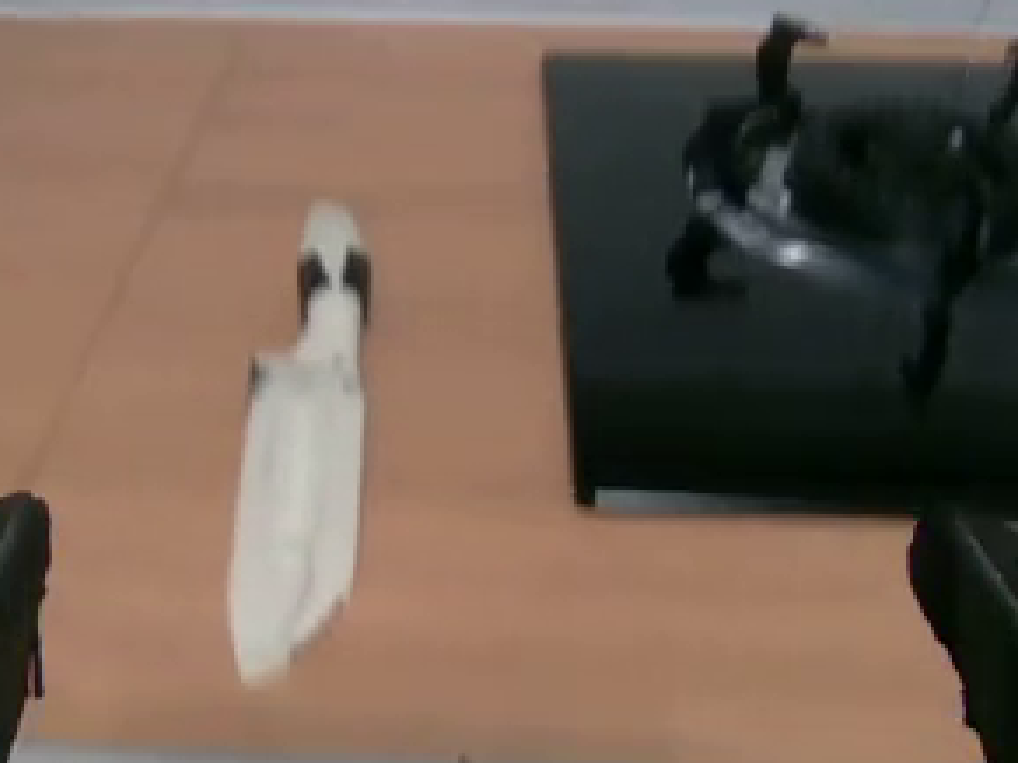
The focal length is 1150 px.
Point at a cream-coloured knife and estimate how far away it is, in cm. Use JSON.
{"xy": [295, 533], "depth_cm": 35.4}
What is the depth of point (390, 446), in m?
0.399
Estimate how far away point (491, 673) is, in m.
0.340
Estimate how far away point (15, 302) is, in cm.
45.8
